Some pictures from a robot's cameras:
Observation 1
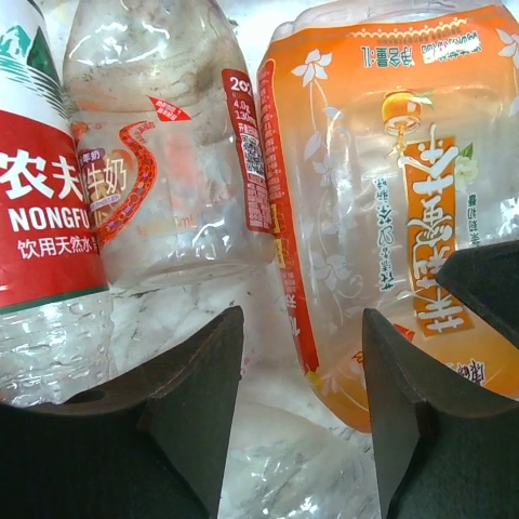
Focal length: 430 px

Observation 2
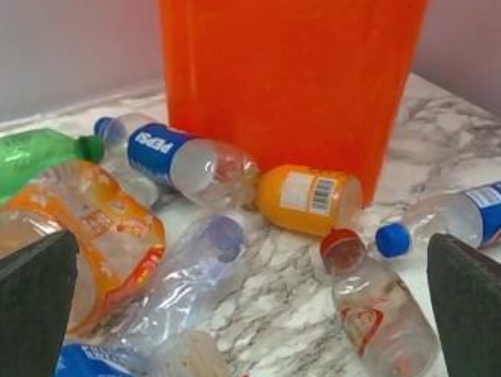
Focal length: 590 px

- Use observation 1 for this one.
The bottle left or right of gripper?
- left
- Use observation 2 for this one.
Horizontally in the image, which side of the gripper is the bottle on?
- right
